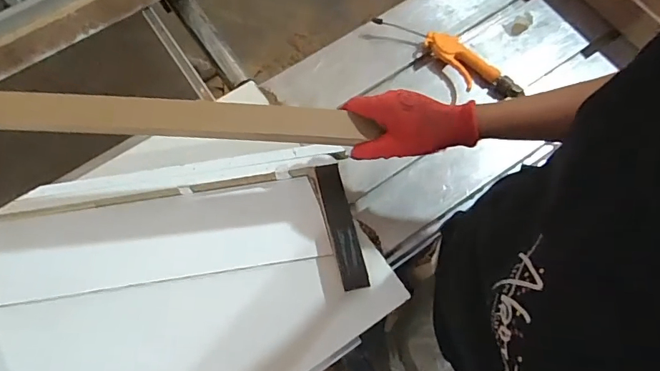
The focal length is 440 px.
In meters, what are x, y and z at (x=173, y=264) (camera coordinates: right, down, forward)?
(-0.225, 0.114, 0.618)

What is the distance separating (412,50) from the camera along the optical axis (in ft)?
2.530

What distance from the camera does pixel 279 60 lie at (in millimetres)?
1730

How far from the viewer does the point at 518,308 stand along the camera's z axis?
0.919ft

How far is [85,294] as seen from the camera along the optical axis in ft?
1.953

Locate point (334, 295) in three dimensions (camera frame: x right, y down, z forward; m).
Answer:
(0.005, 0.151, 0.602)

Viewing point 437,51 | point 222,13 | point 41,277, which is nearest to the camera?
point 41,277

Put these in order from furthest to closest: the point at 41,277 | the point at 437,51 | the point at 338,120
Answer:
the point at 437,51, the point at 41,277, the point at 338,120

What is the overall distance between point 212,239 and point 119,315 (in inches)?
6.40

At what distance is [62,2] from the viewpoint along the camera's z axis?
717mm

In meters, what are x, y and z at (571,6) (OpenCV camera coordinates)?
(0.427, -0.317, 0.800)

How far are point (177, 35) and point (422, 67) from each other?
517mm

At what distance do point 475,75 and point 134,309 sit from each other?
0.640 meters

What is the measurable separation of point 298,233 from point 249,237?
0.073 meters

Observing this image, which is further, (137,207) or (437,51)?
(437,51)

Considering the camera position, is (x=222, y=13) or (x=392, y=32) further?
(x=222, y=13)

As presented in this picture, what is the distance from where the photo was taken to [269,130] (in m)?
0.528

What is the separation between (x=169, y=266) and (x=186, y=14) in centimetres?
50.5

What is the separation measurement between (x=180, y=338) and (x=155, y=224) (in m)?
0.167

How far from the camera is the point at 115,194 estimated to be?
628 mm

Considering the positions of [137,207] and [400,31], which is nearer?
[137,207]

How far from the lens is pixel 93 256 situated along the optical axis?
619 millimetres

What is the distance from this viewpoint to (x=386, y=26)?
76.4 cm
